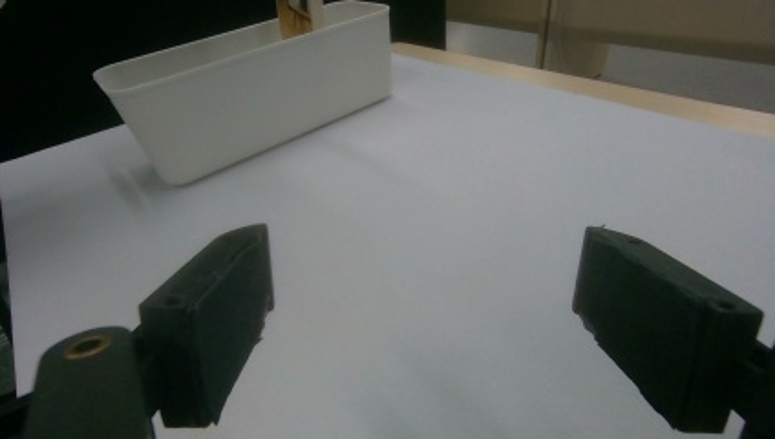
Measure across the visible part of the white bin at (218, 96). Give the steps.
Actual size ≈ 25.6 cm
Edge pixels: (129, 129), (388, 57)
Size in pixels = sqrt((388 - 129)^2 + (129 - 57)^2) = 269 px
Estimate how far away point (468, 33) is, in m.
2.444
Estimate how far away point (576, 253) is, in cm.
24.4
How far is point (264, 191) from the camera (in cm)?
34.0
